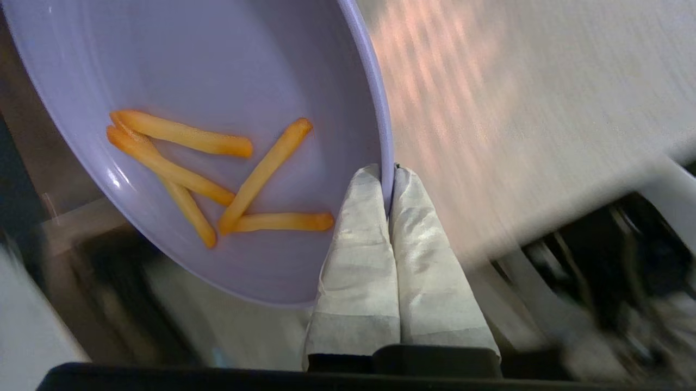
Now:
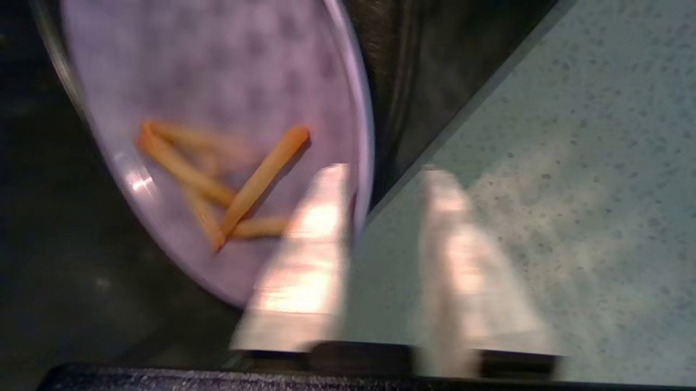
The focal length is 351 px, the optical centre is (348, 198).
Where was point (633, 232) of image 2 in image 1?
[467, 14]
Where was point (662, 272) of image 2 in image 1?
[484, 39]
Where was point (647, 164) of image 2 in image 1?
out of view
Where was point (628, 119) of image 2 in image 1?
out of view
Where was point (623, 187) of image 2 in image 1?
out of view
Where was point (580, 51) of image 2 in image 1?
out of view
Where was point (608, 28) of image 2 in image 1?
out of view
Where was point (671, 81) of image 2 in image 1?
out of view
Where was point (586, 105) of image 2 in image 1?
out of view
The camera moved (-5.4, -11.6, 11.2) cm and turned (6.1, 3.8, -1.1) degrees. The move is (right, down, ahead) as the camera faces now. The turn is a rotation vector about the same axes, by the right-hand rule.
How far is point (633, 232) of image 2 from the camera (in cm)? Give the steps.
In image 1: (467, 14)
Lens distortion: small
With the camera's turn undone = (467, 14) rotated by (-6.1, -3.8, 1.1) degrees = (440, 64)
Disparity in x = 440 - 633 = -193 px
Pixels from centre = 440 - 348 = 92 px
Depth = (focal length · move right - pixels from centre · move ahead) / disparity = (351 · (-5.4) - 92 · 11.2) / (-193) = (-1895.4 - 1030.4) / (-193) = -2925.8 / (-193) = 15.2 cm
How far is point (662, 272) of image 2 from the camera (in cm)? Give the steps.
In image 1: (484, 39)
Lens distortion: small
With the camera's turn undone = (484, 39) rotated by (-6.1, -3.8, 1.1) degrees = (456, 87)
Disparity in x = 456 - 662 = -206 px
Pixels from centre = 456 - 348 = 108 px
Depth = (focal length · move right - pixels from centre · move ahead) / disparity = (351 · (-5.4) - 108 · 11.2) / (-206) = (-1895.4 - 1209.6) / (-206) = -3105 / (-206) = 15.1 cm
